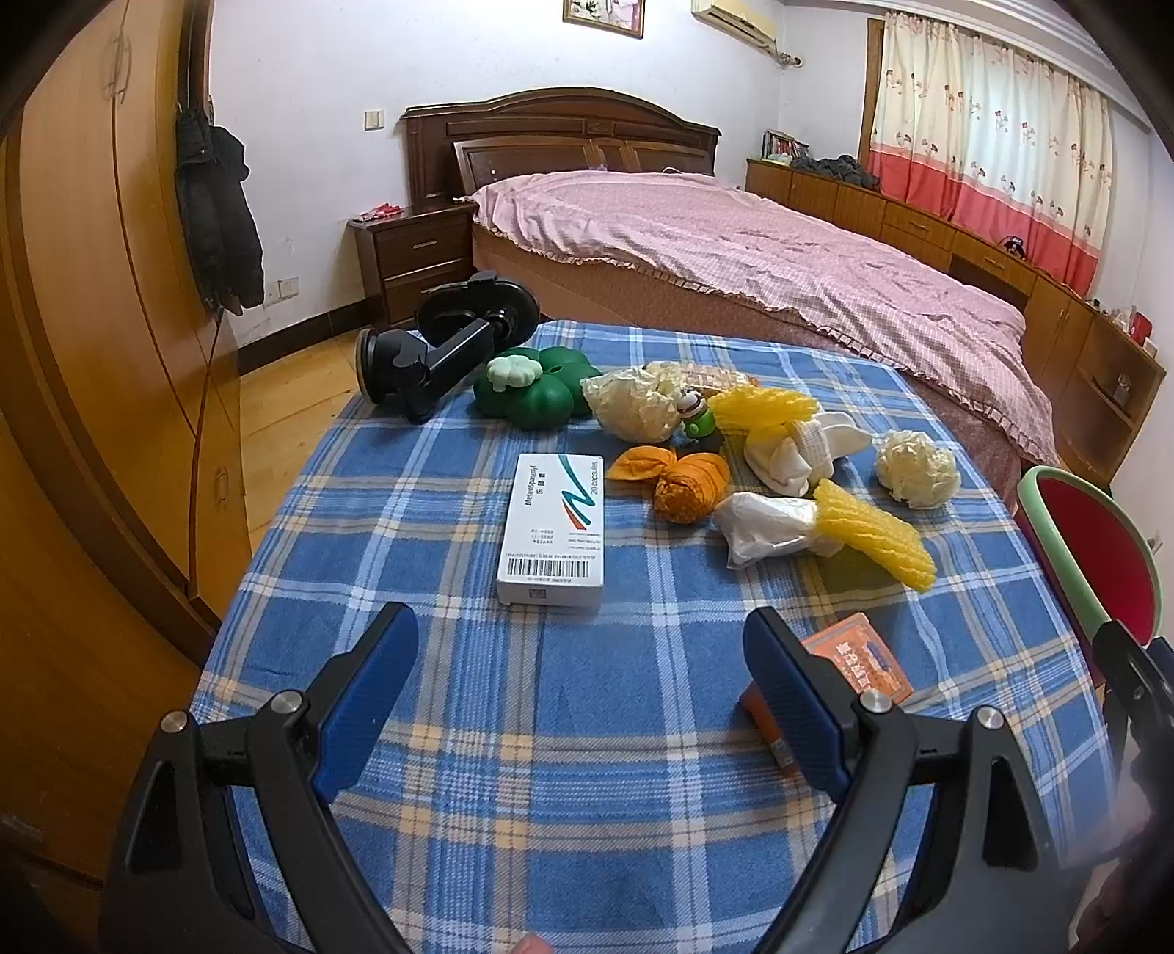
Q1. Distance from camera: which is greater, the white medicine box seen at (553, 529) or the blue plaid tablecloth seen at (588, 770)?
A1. the white medicine box

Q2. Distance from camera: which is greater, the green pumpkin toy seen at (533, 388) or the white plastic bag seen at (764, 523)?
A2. the green pumpkin toy

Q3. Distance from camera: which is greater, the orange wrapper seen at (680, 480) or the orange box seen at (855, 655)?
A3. the orange wrapper

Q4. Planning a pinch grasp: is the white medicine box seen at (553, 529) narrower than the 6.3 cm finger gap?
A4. yep

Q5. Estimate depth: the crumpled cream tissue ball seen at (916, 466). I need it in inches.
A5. around 9.4 in

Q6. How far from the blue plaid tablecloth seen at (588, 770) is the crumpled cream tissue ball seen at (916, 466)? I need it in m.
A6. around 0.267 m

